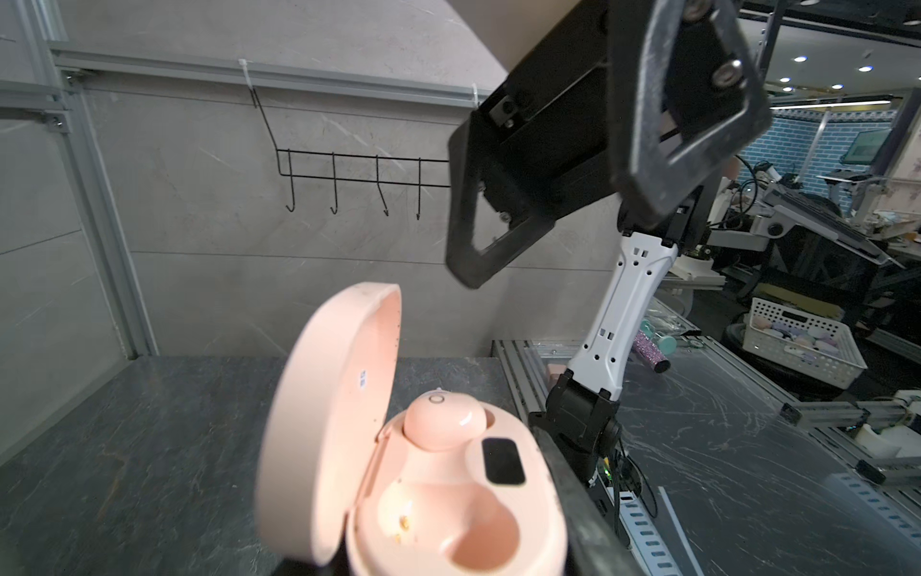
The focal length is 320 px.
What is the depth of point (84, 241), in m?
0.554
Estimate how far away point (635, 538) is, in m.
0.400
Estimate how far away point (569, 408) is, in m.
0.406
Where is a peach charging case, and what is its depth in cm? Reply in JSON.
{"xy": [439, 509], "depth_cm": 6.2}
